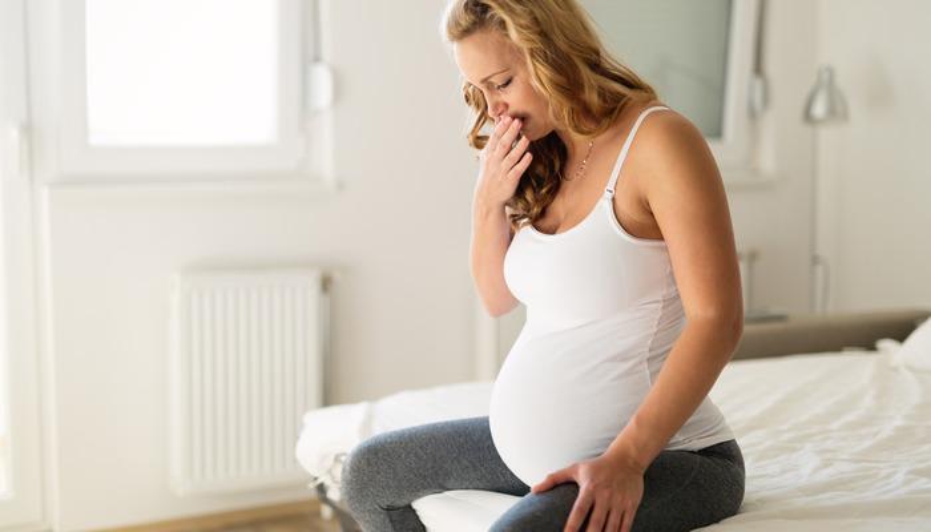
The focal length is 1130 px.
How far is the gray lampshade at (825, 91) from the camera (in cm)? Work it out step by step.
Edge pixels: (825, 65), (825, 123)
Physical span ≈ 18.8 cm
Span in pixels = 123 − 65 = 58 px
Depth = focal length × physical span / span in pixels = 1130 × 18.8 / 58 = 366.3 cm
